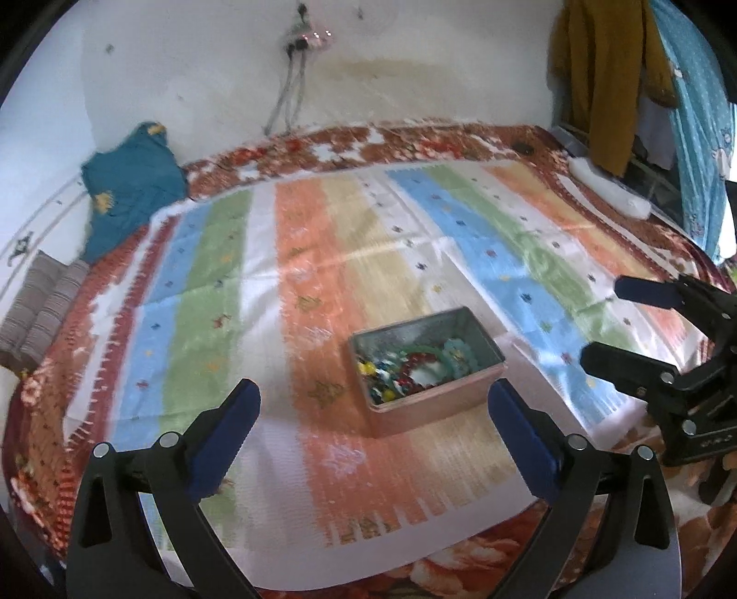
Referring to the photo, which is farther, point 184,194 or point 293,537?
point 184,194

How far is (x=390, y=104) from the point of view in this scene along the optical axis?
0.913m

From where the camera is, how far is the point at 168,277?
18.06 inches

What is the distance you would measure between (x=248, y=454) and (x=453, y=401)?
21.5 cm

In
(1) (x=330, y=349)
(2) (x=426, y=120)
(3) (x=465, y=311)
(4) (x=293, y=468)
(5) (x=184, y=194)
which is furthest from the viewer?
(2) (x=426, y=120)

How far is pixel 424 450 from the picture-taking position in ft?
0.831

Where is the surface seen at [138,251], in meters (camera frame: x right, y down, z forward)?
(-0.607, -0.136, 0.537)

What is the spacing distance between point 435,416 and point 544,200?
73.1cm

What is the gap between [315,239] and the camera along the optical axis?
1.710ft

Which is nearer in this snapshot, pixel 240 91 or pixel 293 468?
pixel 293 468

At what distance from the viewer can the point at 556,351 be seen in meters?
0.332

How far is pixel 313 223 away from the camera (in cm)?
55.8

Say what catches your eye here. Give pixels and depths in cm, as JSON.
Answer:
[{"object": "grey metal tin", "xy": [440, 405], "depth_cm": 25.3}]

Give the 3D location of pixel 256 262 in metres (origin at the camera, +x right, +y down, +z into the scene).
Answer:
(-0.208, -0.074, 0.471)

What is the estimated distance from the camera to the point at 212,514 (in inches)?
7.36

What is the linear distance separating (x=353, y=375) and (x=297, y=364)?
0.226ft

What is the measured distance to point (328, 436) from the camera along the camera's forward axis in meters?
0.267

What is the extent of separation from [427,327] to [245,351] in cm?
23.1
